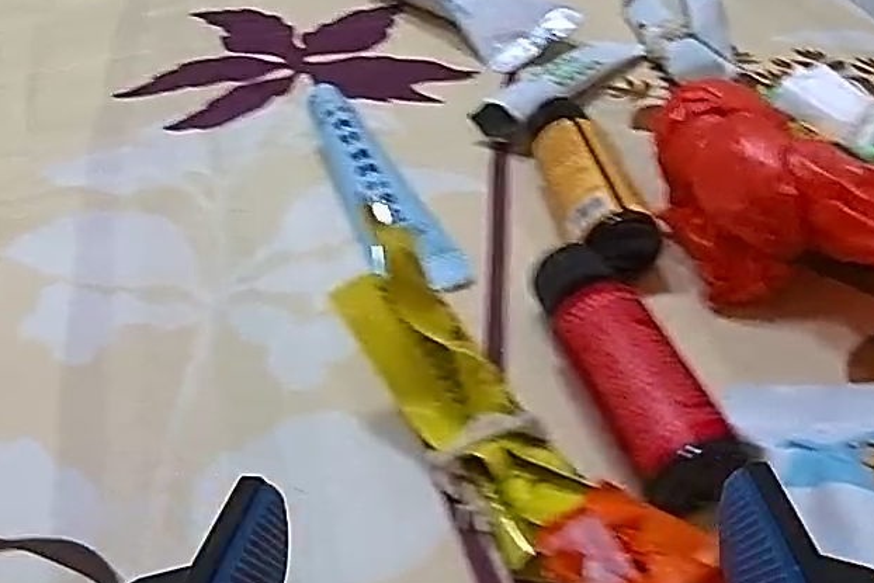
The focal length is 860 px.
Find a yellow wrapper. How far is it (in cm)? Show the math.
Position in the image: (446, 388)
Edge pixels: (412, 428), (496, 368)
Size in the image = √((496 − 412)² + (428 − 368)²) = 103 px
True size ≈ 2.1 cm
Distance from the camera = focal length × true size / size in the image = 860 × 2.1 / 103 = 17.5 cm
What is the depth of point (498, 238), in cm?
24.3
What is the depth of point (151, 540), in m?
0.161
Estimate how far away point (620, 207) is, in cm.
21.7
